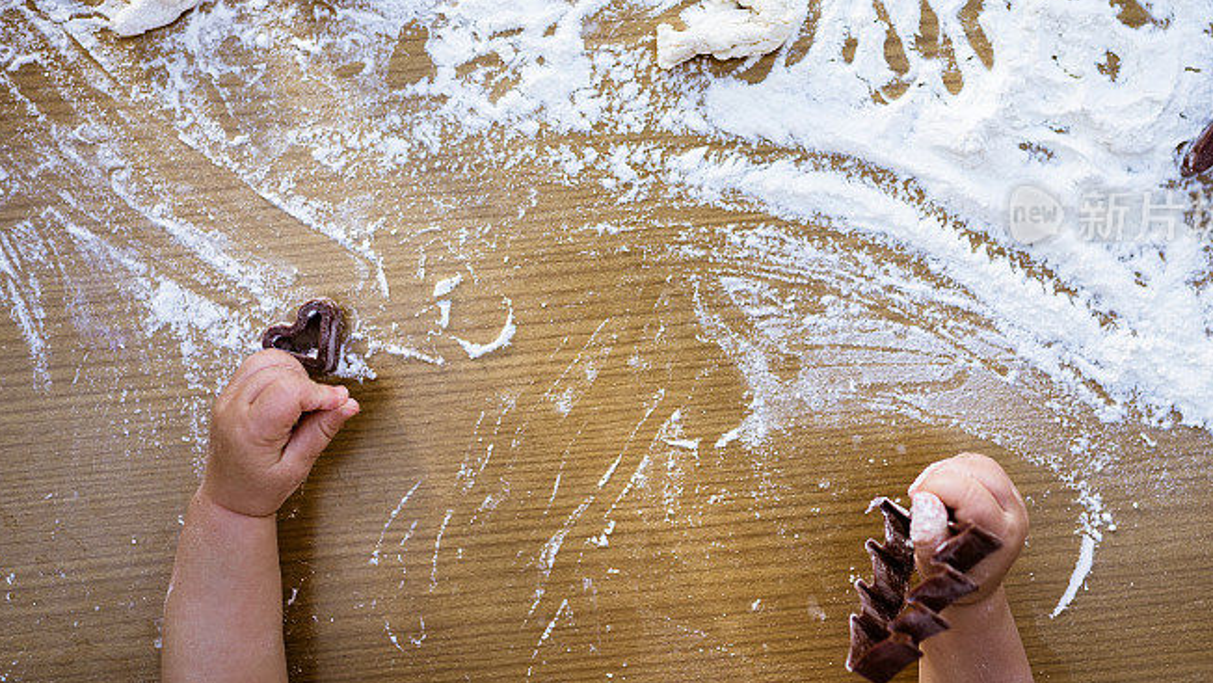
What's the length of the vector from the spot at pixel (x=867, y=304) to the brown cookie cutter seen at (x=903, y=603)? 11.8 cm
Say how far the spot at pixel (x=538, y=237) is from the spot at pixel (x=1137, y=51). 25.8 cm
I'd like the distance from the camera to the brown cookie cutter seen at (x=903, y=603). 42.4 cm
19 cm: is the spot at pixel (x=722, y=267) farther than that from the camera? yes
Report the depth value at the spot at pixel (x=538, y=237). 44.8 cm
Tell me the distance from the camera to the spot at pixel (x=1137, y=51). 45.0 cm
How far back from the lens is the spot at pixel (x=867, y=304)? 45.2 cm
